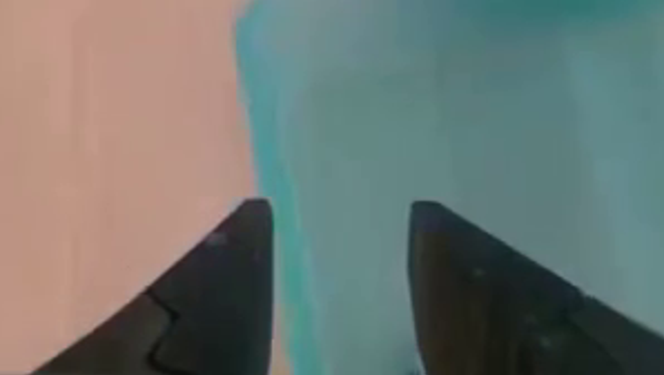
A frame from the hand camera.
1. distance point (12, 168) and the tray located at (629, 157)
0.227 metres
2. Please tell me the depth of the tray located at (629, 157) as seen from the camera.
0.265 metres
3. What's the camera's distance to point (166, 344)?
0.065 metres
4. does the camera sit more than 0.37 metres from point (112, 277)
no
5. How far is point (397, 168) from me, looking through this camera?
0.264 metres
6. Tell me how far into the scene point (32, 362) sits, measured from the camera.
0.248 metres
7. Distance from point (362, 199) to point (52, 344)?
0.121 metres
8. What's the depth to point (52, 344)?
0.250 metres
